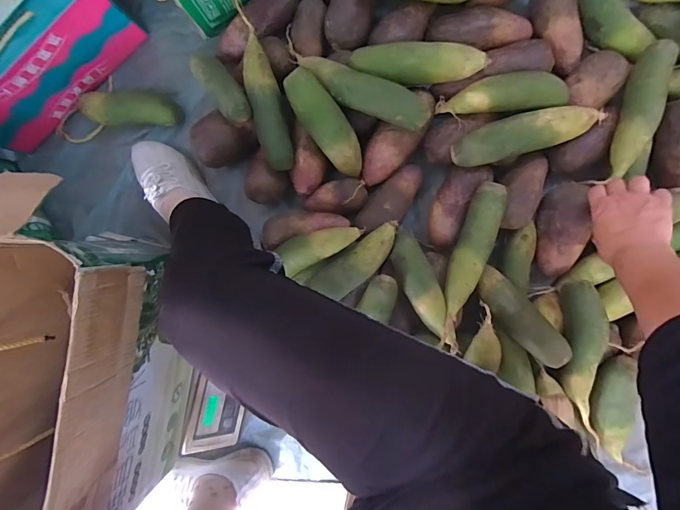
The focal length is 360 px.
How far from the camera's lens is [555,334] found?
523mm

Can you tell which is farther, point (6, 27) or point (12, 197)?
point (6, 27)

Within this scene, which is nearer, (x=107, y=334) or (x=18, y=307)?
(x=107, y=334)

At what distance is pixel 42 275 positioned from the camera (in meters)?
0.408

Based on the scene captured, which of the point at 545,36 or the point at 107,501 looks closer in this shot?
the point at 107,501

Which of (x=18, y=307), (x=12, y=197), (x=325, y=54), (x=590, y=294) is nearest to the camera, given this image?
(x=12, y=197)

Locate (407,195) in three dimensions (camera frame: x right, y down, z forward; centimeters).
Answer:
(11.2, -10.0, 60.0)

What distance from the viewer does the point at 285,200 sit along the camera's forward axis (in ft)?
2.129

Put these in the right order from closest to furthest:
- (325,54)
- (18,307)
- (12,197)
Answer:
(12,197), (18,307), (325,54)

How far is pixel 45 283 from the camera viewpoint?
41.5 cm

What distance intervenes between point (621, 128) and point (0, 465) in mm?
930

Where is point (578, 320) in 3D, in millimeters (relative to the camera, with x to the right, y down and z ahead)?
(363, 99, 547)

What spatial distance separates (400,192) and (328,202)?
119 millimetres

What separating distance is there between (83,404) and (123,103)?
54.7cm

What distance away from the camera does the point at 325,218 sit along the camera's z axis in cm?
59.9

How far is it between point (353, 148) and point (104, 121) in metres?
0.466

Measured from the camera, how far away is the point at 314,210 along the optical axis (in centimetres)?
61.9

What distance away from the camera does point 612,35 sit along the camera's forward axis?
56.1 cm

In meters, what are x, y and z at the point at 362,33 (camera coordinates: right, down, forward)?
(0.037, -0.366, 0.593)

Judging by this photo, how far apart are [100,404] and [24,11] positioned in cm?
61.2

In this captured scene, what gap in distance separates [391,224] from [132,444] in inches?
17.81

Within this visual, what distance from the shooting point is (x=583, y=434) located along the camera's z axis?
22.15 inches

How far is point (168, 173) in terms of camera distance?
2.026ft
